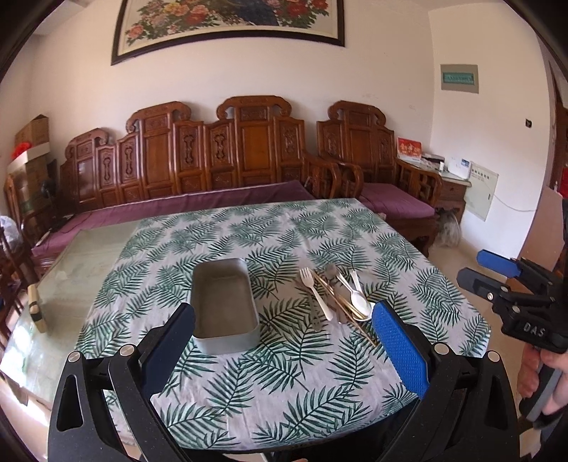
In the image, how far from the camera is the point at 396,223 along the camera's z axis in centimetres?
112.5

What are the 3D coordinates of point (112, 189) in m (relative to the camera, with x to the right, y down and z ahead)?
(-1.299, -0.395, 1.239)

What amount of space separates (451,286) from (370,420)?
0.43 metres

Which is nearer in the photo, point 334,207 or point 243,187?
point 334,207

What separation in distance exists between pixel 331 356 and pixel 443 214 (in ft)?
5.77

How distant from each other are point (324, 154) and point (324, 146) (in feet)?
0.21

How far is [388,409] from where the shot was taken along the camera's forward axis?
0.24 metres

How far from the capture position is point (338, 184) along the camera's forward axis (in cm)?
100.2

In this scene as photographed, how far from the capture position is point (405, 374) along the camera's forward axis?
0.07 meters

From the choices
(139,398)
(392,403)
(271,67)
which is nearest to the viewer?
(139,398)

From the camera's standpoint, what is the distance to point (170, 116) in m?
1.18

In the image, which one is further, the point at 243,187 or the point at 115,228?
the point at 243,187

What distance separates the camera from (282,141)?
1416 mm

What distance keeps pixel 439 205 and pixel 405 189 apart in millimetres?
307

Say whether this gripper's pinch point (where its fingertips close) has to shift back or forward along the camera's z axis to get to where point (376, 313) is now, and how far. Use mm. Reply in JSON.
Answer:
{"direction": "back", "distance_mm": 22}

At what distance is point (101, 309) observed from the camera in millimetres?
380

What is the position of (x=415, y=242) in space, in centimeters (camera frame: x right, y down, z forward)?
(94.2, 0.7, 136.1)

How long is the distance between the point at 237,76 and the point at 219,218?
3.771ft

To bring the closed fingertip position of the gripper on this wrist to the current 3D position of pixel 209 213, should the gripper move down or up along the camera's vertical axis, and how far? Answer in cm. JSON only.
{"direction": "up", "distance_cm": 14.5}

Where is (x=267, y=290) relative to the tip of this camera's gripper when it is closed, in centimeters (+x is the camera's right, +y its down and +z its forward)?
(-3.7, 7.4, 34.9)

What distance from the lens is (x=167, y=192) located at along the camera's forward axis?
1356mm

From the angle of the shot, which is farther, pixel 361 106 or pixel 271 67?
pixel 361 106

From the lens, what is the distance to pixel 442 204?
134.5cm

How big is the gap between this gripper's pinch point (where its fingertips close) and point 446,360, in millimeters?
97

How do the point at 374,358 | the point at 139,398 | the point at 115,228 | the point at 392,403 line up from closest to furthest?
the point at 139,398, the point at 392,403, the point at 374,358, the point at 115,228

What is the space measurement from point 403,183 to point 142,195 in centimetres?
200.4

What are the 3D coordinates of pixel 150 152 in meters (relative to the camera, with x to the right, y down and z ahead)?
(-0.946, -0.630, 1.245)
